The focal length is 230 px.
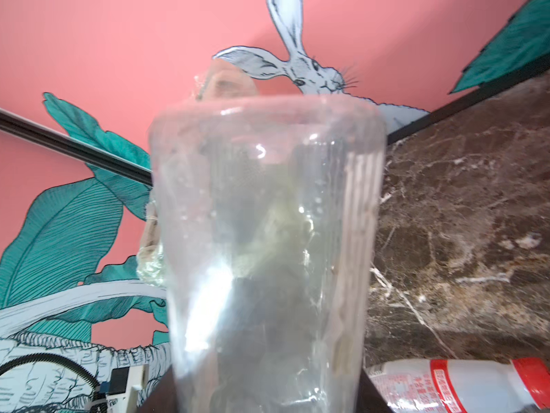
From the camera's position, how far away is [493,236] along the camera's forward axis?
0.252 metres

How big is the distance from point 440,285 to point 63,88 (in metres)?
0.712

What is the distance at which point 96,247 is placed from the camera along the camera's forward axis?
584mm

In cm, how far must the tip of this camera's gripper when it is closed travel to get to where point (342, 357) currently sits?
3.6

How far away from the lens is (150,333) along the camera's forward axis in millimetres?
609

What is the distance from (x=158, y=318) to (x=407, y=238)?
65.0 centimetres

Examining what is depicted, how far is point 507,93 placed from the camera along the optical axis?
286mm

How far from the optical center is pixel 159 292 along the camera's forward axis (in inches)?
25.49

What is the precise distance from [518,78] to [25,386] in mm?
975

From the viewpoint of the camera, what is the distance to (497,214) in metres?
0.256

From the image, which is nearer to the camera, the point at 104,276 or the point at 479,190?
the point at 479,190

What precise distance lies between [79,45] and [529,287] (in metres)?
0.649

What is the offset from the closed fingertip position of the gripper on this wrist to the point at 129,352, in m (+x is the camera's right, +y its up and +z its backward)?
(-0.375, -0.303, -0.480)

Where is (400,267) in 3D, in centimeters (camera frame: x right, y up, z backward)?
(16.7, -7.6, -31.6)

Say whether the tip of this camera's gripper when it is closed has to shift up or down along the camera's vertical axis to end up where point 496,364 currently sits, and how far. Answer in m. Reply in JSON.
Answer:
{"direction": "down", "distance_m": 0.071}

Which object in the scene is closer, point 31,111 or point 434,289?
point 434,289

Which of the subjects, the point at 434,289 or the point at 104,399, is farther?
the point at 104,399

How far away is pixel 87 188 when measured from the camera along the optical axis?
1.988 feet

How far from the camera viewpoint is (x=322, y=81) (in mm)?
364

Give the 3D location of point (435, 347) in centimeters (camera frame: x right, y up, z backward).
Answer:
(17.5, -14.5, -25.8)

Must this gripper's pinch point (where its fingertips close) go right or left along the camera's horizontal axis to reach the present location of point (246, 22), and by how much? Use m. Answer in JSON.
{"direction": "left", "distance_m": 0.031}

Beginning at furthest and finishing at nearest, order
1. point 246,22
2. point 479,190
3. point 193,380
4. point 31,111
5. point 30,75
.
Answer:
point 31,111
point 30,75
point 246,22
point 479,190
point 193,380

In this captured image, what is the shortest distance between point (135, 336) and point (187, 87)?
0.595 m

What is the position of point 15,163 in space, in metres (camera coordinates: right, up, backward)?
(-0.634, 0.099, -0.532)

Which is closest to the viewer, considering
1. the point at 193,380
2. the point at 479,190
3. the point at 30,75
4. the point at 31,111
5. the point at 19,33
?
the point at 193,380

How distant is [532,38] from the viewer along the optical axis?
282mm

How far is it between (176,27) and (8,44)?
1.064ft
